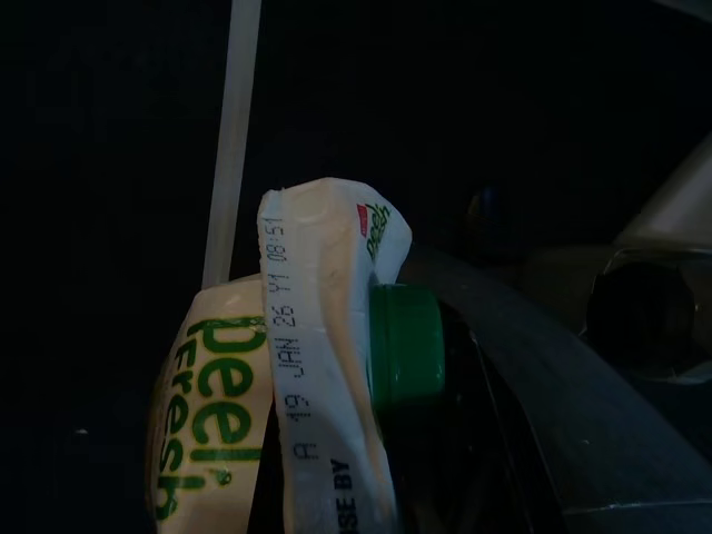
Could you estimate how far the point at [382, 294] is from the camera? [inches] 3.2in
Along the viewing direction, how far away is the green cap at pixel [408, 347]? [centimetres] 7.5cm
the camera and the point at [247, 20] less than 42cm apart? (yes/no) no
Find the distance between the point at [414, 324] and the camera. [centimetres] 7.7cm
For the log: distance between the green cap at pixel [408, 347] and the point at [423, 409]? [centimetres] 1.1cm
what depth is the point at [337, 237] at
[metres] 0.082m
